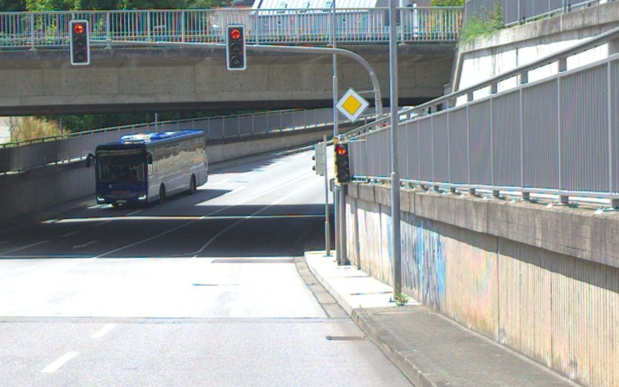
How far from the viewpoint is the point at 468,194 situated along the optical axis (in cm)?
2629

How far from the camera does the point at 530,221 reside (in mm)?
19118

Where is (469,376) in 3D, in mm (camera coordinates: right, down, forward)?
(1364, 1554, 17500)

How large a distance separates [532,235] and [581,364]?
2.47m

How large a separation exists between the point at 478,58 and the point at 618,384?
45.0m

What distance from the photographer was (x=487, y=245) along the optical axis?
24.3 metres

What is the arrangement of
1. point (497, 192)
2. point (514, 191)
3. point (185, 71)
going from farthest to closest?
point (185, 71)
point (497, 192)
point (514, 191)

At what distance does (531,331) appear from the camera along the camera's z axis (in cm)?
2024

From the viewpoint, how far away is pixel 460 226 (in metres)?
27.4

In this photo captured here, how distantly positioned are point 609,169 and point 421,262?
19206mm

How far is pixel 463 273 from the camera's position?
2752cm

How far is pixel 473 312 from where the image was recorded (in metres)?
26.1

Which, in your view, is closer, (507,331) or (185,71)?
(507,331)

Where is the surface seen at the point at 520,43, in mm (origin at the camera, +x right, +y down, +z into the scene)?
(5146, -3634, 50443)

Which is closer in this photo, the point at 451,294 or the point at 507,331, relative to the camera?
the point at 507,331

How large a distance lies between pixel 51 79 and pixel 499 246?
45683 millimetres

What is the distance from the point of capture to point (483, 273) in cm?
2484

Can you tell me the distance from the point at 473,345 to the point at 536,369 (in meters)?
3.60

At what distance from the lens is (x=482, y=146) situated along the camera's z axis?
25339mm

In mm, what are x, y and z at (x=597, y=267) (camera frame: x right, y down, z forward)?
(2254, 573, 16106)

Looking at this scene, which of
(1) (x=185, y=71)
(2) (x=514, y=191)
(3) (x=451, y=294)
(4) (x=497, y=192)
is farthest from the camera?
(1) (x=185, y=71)

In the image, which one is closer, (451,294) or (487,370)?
(487,370)

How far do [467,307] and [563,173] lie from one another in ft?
28.2
